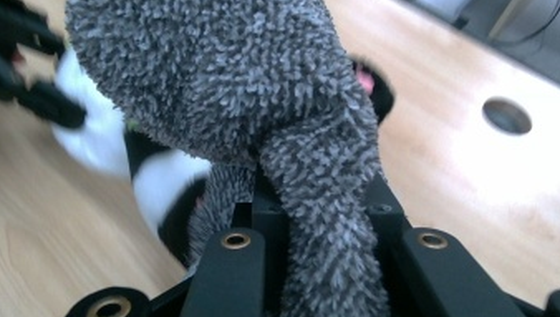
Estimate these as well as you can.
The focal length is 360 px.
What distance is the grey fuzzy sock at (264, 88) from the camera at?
0.085 meters
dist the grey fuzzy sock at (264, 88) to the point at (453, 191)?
0.270 meters
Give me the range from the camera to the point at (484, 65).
0.399 meters
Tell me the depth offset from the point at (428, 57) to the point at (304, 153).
-0.317 meters
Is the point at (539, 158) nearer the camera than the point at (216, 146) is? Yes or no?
no
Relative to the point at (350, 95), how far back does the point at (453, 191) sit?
0.219 meters
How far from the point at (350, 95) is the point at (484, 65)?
0.389 meters
